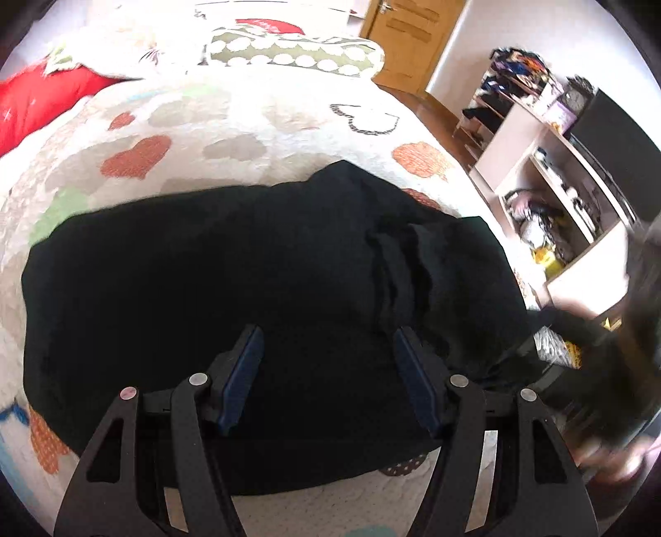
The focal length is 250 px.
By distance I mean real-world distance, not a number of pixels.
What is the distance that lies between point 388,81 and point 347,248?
117.02 inches

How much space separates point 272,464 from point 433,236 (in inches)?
7.48

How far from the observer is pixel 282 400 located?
4.81 inches

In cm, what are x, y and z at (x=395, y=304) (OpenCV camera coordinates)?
(4.4, 2.2, 16.0)

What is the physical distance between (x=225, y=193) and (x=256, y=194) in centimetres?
2.3

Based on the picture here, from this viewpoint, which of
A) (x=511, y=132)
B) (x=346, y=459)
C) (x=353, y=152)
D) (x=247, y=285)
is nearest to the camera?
(x=346, y=459)

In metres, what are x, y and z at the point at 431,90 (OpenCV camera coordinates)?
(1.244, -2.139, 2.286)

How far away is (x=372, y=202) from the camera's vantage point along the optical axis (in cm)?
19.9

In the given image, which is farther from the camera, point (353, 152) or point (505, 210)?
point (505, 210)

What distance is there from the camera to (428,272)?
167 millimetres

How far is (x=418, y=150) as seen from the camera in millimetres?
302

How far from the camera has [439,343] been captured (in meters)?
0.149

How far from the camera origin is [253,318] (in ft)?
0.457

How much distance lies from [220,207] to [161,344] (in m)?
0.098

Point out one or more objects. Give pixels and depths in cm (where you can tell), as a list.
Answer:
- black pants (255, 285): 14.8 cm
- wooden door (409, 36)
- red pillow (36, 103)

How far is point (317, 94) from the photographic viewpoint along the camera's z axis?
1.173 ft

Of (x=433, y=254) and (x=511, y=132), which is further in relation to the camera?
(x=511, y=132)

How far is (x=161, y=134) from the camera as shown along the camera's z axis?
0.233m
